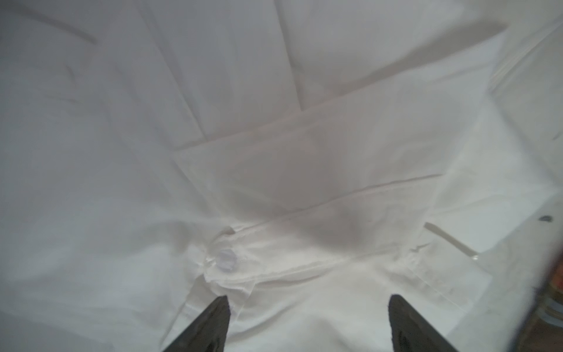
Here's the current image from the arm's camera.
- gripper advance to level with the button at 225,259: 2.9 cm
- claw alignment to the white shirt at 304,182: 1.1 cm right, 3.5 cm up
- jaw tips to the white shirt at 304,182 forward along the gripper's axis: 3.9 cm
